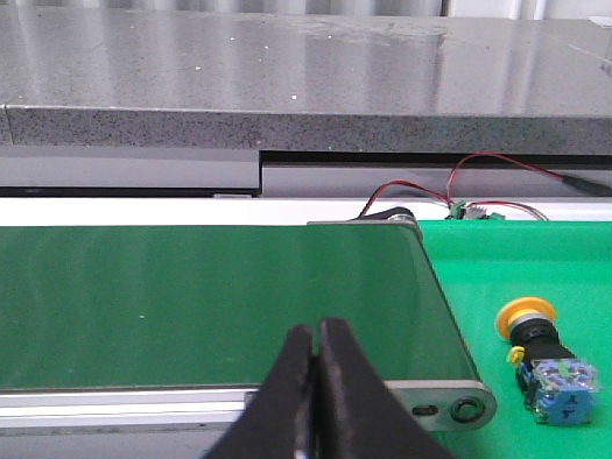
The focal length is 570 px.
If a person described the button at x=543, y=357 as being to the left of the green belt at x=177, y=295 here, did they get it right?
no
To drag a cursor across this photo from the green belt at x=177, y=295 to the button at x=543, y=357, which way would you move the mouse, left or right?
right
